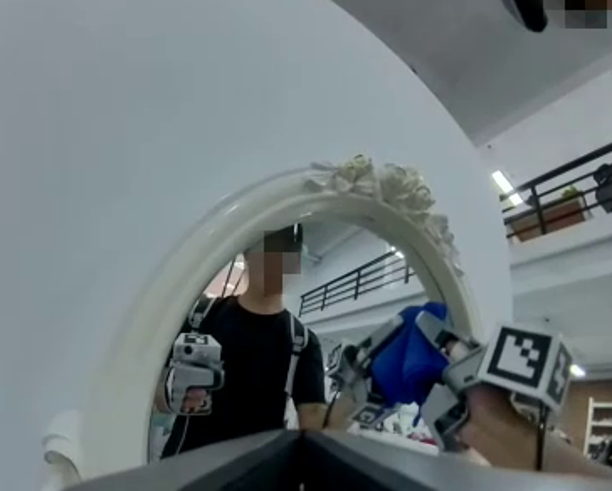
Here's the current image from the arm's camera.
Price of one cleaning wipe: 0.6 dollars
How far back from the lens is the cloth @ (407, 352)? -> 310 millimetres
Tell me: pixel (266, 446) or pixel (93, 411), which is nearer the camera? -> pixel (266, 446)
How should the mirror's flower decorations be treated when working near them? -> Gently, without pulling or knocking them.
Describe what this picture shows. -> A person in a black T-shirt, wearing straps and gripper-like devices on their hands, is reflected in a white-framed mirror while a hand holds something blue against the glass.
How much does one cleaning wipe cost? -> One cleaning wipe costs 0.6 dollars.
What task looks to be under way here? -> Someone seems to be wiping a mirror with a blue cloth.
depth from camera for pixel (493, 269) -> 557 millimetres
